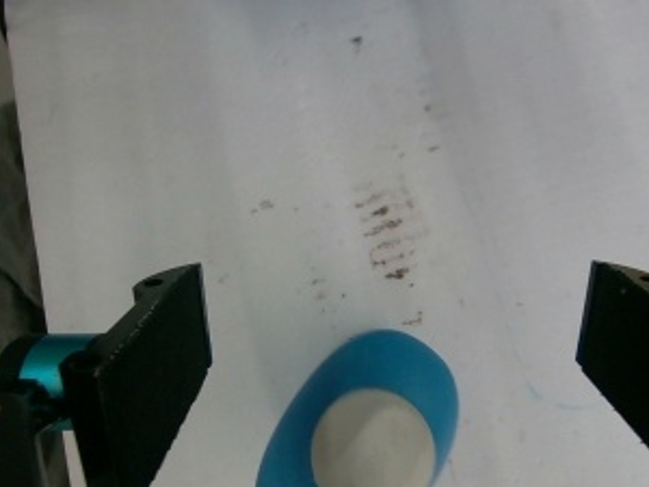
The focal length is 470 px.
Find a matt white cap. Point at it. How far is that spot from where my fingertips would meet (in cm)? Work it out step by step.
Where the fingertips would meet: at (380, 295), depth ≈ 11.2 cm
Matt white cap: at (371, 455), depth ≈ 11.2 cm
Ahead = object depth − fingertip depth = 11.2 − 11.2 = 0.0 cm
Right of the fingertips ≈ -0.2 cm
Down from the fingertips ≈ 3.8 cm
Total distance = √(ahead² + right² + down²) = √(0.0² + (-0.2)² + 3.8²) = 3.8 cm
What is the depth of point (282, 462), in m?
0.145
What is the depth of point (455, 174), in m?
0.335
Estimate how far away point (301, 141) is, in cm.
33.9
